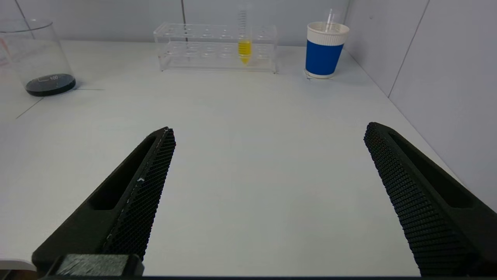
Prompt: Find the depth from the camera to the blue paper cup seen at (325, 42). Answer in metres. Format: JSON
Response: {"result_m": 0.452}

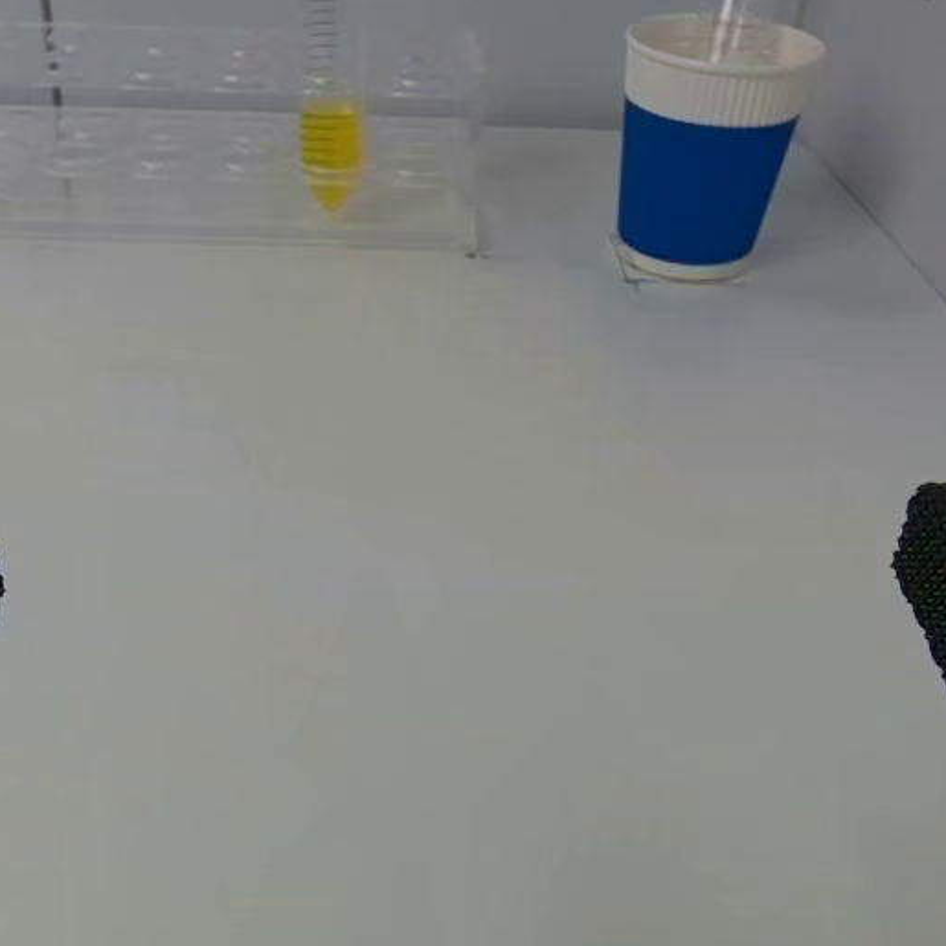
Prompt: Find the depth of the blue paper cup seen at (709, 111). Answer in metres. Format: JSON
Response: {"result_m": 0.453}

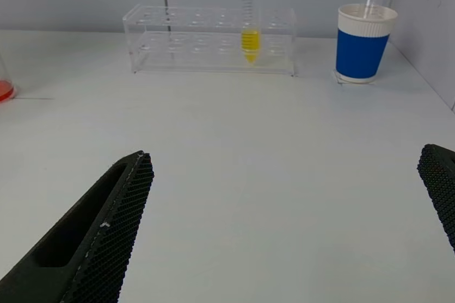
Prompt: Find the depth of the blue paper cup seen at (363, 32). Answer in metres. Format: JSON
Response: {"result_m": 0.452}

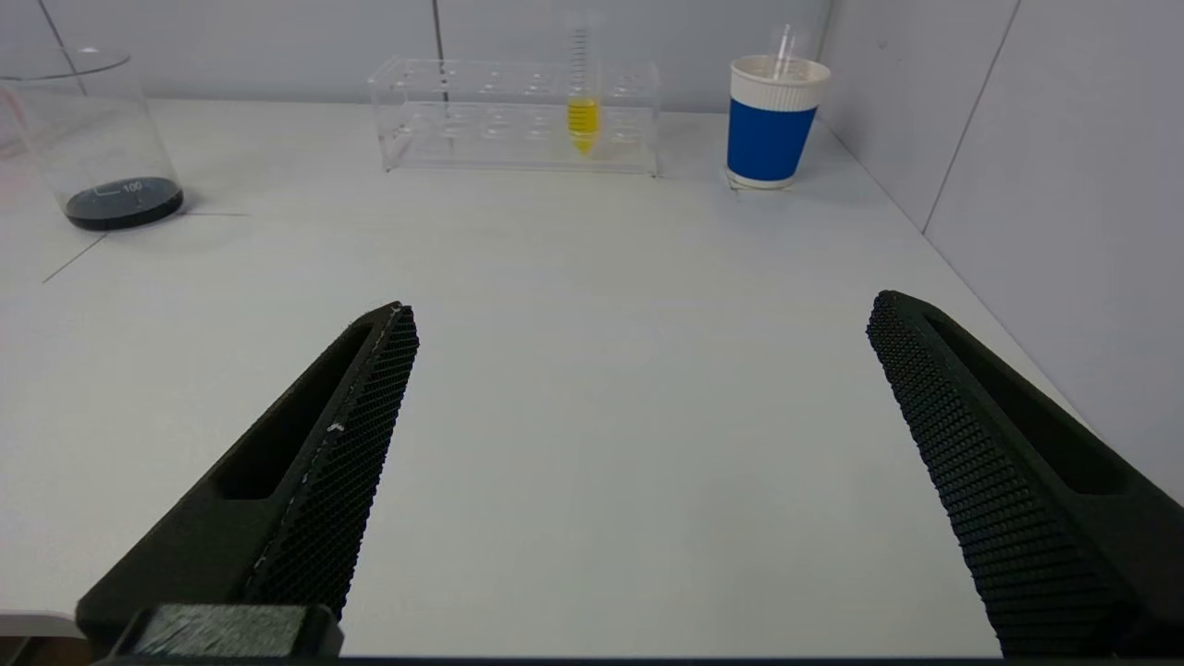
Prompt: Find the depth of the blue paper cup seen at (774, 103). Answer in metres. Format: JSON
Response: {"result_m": 0.453}

